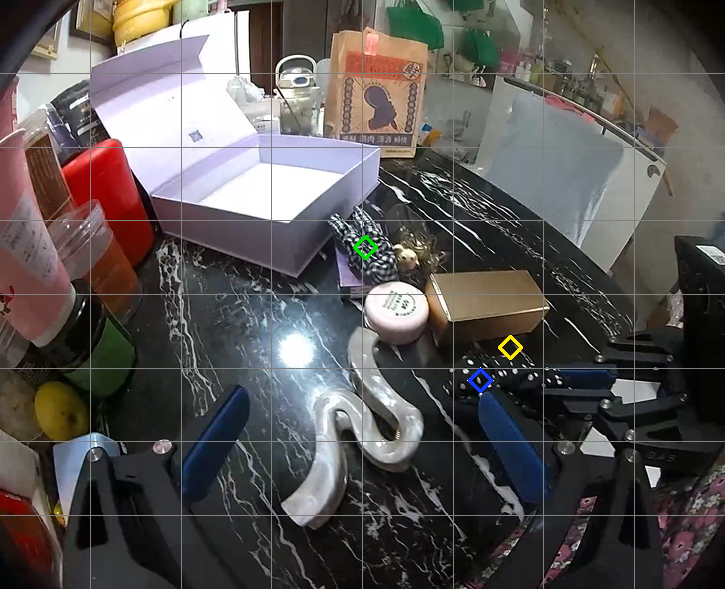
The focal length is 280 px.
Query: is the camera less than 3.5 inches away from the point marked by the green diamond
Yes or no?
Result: no
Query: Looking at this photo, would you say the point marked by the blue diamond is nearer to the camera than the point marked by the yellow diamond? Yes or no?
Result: yes
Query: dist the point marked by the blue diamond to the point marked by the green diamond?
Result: about 5.3 inches
